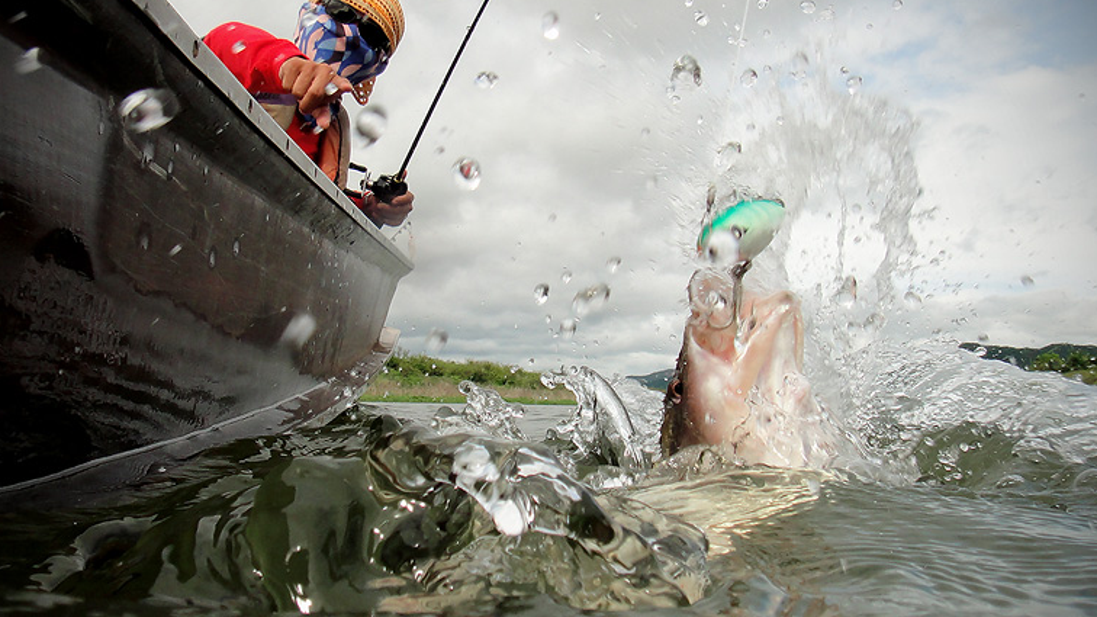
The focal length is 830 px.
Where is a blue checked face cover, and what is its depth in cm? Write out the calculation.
Position in the image: (337, 45)
Edge pixels: (299, 18), (379, 74)
Size in the image = sqrt((379 - 299)^2 + (74 - 18)^2) = 98 px
Actual size ≈ 23.4 cm
Depth = focal length * actual size / size in the image = 830 * 23.4 / 98 = 198.2 cm
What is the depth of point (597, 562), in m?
0.870
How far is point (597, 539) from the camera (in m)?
0.877
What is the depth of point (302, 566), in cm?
83.8
